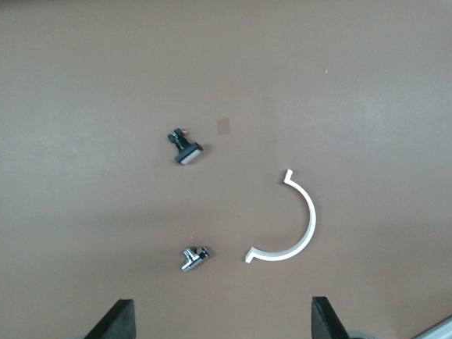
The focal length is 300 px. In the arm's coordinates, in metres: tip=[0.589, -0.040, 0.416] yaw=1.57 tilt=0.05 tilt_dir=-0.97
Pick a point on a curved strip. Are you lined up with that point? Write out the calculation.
Curved strip: pixel (255, 253)
Spot straight below the gripper: (247, 197)
Gap right in the image ~ 0.014 m
Gap up in the image ~ -0.106 m
Image right, in the arm's axes = (cos(yaw), sin(yaw)) = (cos(1.57), sin(1.57)) = (0.001, 1.000)
Image up, in the arm's axes = (-sin(yaw), cos(yaw)) = (-1.000, 0.001)
Move = gap right * image right + gap up * image up = 0.014 * (0.001, 1.000) + (-0.106) * (-1.000, 0.001) = (0.106, 0.014) m
Goal = tip + move = (0.589, -0.040) + (0.106, 0.014) = (0.695, -0.026) m
Length of the move = sqrt(0.106**2 + 0.014**2) = 0.107 m
Lined up (within 0.02 m)? 0.107 >= 0.02, so no
